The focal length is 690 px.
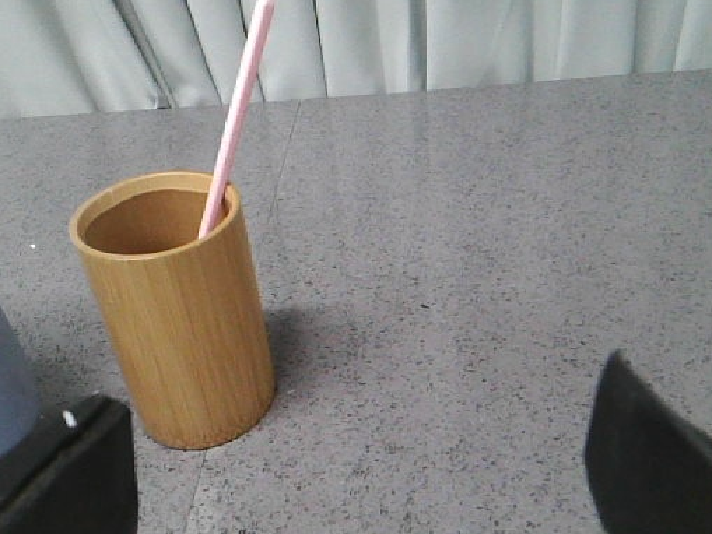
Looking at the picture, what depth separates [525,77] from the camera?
2.415ft

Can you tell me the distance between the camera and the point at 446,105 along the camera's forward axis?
2.321ft

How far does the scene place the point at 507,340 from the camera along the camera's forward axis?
427 mm

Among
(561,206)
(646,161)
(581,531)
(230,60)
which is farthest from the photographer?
(230,60)

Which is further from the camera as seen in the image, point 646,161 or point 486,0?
point 486,0

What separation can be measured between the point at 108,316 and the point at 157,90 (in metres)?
0.483

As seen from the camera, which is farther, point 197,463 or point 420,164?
point 420,164

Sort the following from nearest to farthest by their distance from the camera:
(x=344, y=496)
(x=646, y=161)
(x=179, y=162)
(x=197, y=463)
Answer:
(x=344, y=496), (x=197, y=463), (x=646, y=161), (x=179, y=162)

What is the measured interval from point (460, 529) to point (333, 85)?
530 millimetres

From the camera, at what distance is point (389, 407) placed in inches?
15.39

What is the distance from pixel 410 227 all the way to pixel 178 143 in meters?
0.288

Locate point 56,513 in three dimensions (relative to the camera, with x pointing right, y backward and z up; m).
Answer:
(-0.039, -0.090, -0.032)

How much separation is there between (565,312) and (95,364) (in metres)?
0.301

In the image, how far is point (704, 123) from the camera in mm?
627

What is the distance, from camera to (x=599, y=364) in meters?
0.405

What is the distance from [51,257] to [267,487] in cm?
29.8

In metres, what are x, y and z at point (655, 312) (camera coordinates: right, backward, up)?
(0.186, -0.436, -0.028)

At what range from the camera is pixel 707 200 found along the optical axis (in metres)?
0.531

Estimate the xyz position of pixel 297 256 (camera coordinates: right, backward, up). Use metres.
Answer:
(-0.044, -0.518, 0.008)

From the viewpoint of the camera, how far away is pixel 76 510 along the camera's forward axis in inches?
3.75

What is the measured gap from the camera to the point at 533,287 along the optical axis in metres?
0.466

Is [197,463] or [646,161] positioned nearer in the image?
[197,463]

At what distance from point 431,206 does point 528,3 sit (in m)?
0.277
